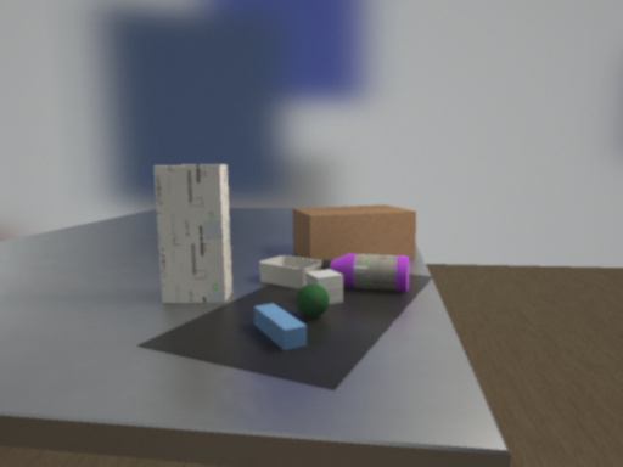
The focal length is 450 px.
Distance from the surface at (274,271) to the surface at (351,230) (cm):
19.6
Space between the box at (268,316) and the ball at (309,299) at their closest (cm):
2.8
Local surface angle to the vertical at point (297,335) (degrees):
0
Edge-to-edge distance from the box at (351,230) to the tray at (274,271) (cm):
6.5
